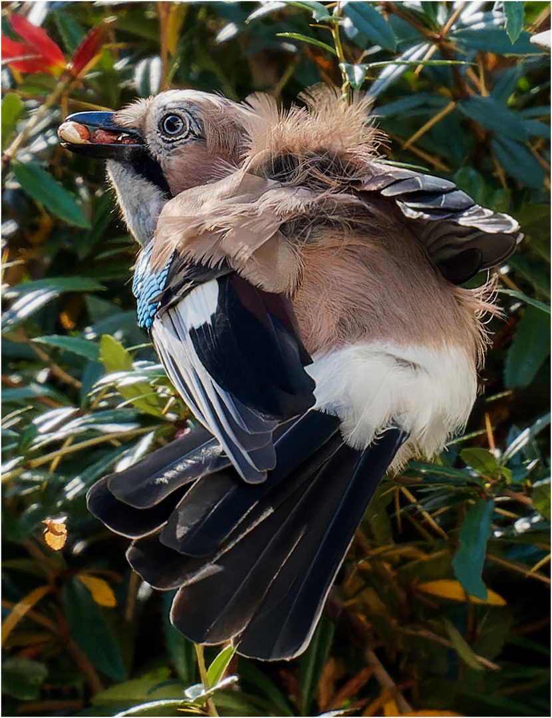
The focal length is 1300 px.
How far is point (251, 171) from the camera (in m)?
0.565
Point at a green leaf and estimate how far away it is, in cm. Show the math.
Location: (473, 547)
Edges: (469, 592), (479, 498)
Size in the image = √((479 − 469)² + (592 − 498)²) = 95 px
Physical size ≈ 4.4 cm
Distance from the camera = focal length × physical size ÷ size in the image = 1300 × 4.4 ÷ 95 = 60.2 cm
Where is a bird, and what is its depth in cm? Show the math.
Location: (282, 343)
Edges: (261, 657), (308, 89)
Size in the image = √((308 − 261)² + (657 − 89)²) = 570 px
Physical size ≈ 23.9 cm
Distance from the camera = focal length × physical size ÷ size in the image = 1300 × 23.9 ÷ 570 = 54.5 cm
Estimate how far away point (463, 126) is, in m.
0.728
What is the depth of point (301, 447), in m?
0.521
